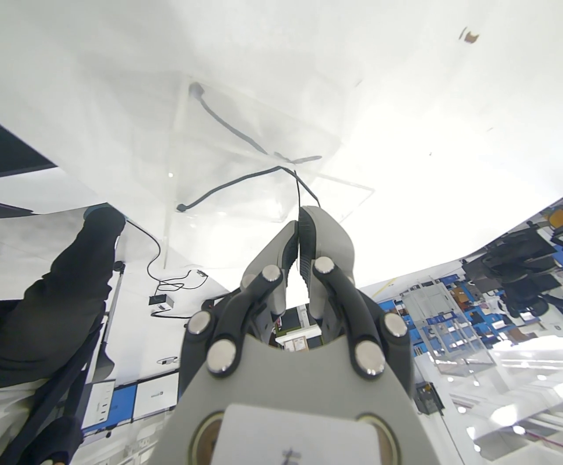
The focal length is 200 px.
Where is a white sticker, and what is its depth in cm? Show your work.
Pixel: (253, 435)
Edge pixels: (219, 434), (376, 434)
Size in pixels = 376 - 219 = 157 px
True size: about 3.6 cm
Depth = focal length * true size / size in pixels = 200 * 3.6 / 157 = 4.6 cm
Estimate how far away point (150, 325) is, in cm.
221.8
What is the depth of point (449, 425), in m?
3.90
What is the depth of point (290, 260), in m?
0.10
